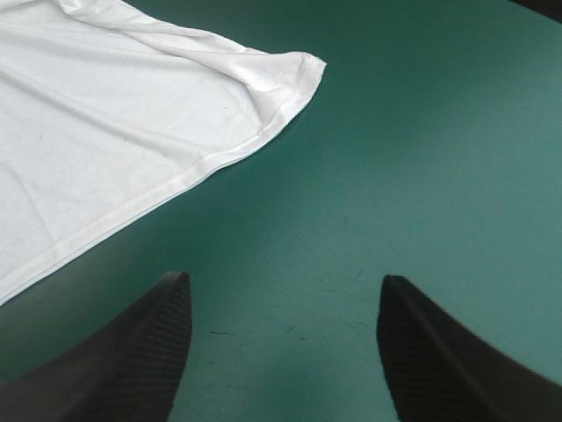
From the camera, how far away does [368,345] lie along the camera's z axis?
39.2cm

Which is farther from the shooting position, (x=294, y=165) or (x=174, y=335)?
(x=294, y=165)

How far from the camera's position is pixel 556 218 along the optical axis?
433mm

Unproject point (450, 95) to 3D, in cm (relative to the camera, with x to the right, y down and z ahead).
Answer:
(19.1, -10.6, 48.8)

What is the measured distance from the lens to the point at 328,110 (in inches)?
19.05

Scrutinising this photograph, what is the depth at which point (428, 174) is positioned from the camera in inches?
17.83

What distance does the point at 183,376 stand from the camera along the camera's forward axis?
0.38 meters

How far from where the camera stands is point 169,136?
0.47 m

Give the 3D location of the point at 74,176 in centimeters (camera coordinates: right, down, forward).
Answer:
(-21.5, -1.5, 45.7)

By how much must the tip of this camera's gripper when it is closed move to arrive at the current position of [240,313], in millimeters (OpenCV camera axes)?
(-38, 82, 281)

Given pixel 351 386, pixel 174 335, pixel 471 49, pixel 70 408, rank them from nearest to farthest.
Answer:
pixel 70 408, pixel 174 335, pixel 351 386, pixel 471 49

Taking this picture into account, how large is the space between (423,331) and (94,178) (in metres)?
0.43

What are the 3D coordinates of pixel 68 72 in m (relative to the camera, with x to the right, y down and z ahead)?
(-0.245, -0.137, 0.508)

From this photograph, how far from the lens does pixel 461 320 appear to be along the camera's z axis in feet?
1.31

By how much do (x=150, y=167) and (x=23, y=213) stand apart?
132 mm

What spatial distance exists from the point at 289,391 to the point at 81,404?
35.0 centimetres

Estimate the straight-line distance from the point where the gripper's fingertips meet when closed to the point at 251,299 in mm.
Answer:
295

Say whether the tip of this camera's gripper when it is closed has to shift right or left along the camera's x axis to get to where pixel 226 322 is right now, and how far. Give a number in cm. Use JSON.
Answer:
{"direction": "left", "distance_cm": 5.1}

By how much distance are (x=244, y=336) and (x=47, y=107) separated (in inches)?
13.10

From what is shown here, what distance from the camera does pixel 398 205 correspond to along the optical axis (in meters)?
0.44

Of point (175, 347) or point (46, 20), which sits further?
point (46, 20)

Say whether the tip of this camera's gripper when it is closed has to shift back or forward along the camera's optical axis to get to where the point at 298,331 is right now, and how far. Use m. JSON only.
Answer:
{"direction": "forward", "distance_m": 0.274}

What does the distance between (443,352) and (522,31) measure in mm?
554

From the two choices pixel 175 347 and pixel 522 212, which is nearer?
pixel 175 347

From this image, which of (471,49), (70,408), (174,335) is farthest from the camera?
(471,49)

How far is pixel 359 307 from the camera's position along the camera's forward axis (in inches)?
15.92

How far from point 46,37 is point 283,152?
0.32 m
